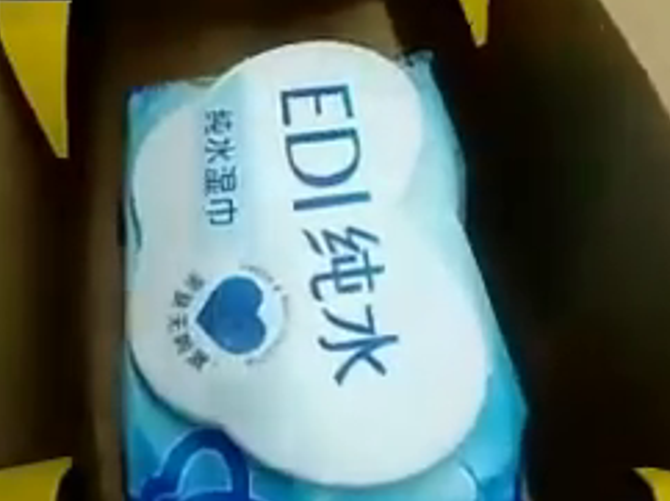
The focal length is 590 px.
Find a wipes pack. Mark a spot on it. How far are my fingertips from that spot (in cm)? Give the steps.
Where the fingertips would meet: at (387, 451), depth ~ 12.8 cm
Wipes pack: at (322, 394), depth ~ 10.6 cm
Forward = object depth - fingertip depth = 10.6 - 12.8 = -2.2 cm
Right of the fingertips ~ -1.4 cm
Down from the fingertips ~ -2.1 cm
Straight-line distance = sqrt(forward**2 + right**2 + down**2) = sqrt((-2.2)**2 + (-1.4)**2 + (-2.1)**2) = 3.3 cm
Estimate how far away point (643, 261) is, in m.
0.12
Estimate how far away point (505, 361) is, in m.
0.12
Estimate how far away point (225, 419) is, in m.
0.10
